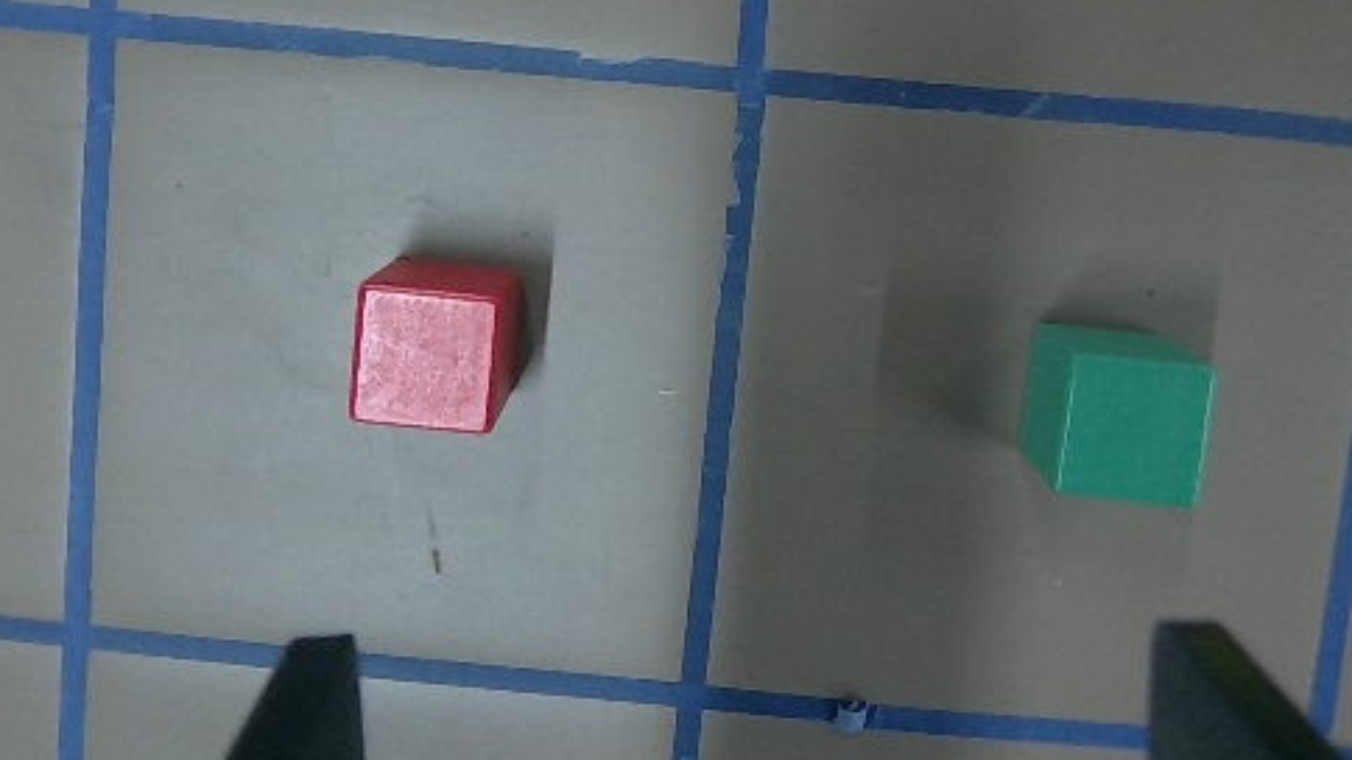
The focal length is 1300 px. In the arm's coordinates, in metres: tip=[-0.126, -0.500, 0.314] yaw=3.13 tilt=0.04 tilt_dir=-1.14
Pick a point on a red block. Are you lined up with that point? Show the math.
Red block: at (434, 353)
Spot straight below the gripper: (701, 282)
Offset right in the picture ≈ -0.090 m
Offset up in the picture ≈ -0.014 m
Picture right, in the arm's axes = (cos(yaw), sin(yaw)) = (cos(3.13), sin(3.13)) = (-1.000, 0.012)
Picture up, in the arm's axes = (-sin(yaw), cos(yaw)) = (-0.012, -1.000)
Move = offset right * picture right + offset up * picture up = -0.090 * (-1.000, 0.012) + (-0.014) * (-0.012, -1.000) = (0.090, 0.013) m
Goal = tip + move = (-0.126, -0.500) + (0.090, 0.013) = (-0.036, -0.487) m
Length of the move = sqrt(0.090^2 + 0.013^2) = 0.091 m
Lined up (within 0.02 m)? 0.091 >= 0.02, so no
